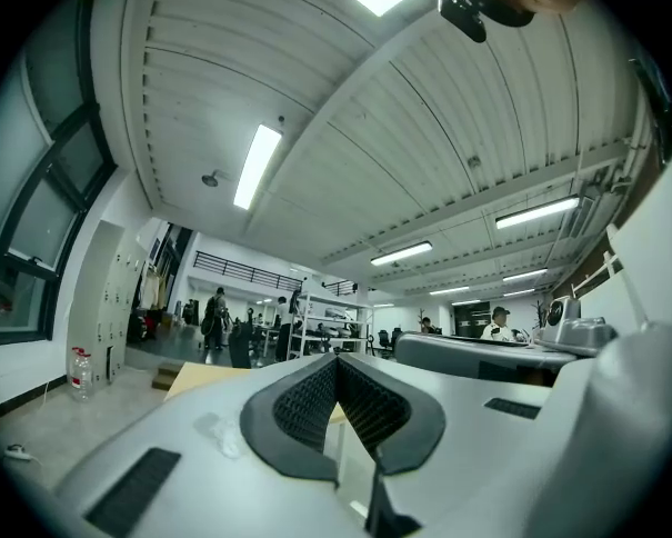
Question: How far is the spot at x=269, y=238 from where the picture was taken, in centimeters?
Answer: 322.4 cm or so.

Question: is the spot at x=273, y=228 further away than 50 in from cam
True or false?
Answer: true

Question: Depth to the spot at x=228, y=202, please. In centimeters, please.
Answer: The camera is 222.3 cm from the spot at x=228, y=202.

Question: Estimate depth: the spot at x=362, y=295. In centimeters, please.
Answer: The camera is 438.7 cm from the spot at x=362, y=295.

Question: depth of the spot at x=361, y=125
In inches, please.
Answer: The depth is 47.1 in.

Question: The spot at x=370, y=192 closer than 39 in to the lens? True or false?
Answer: false

